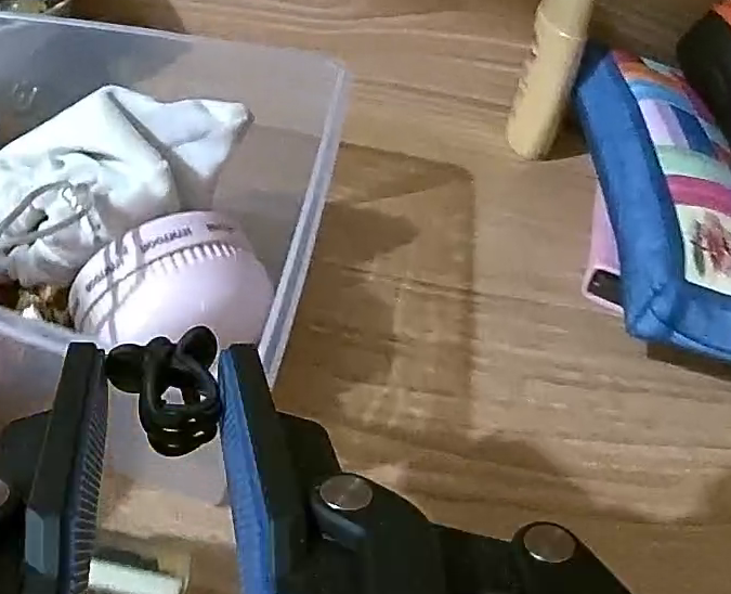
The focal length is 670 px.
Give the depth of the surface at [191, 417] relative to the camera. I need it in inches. 4.3 inches
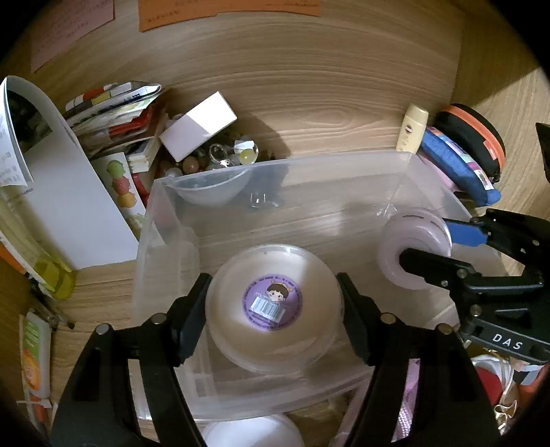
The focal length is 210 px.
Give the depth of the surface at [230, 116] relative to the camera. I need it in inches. 6.8 inches
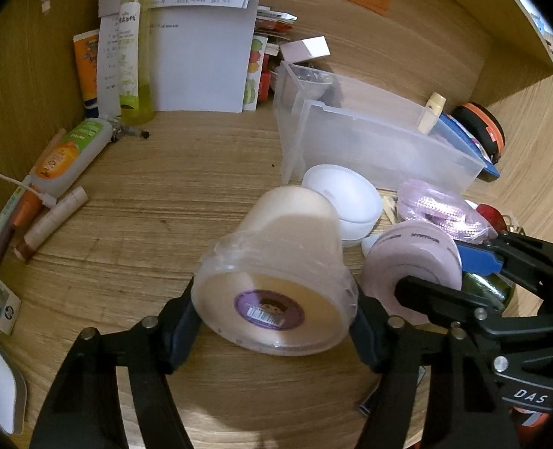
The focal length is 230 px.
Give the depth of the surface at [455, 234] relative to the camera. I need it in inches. 5.1 inches
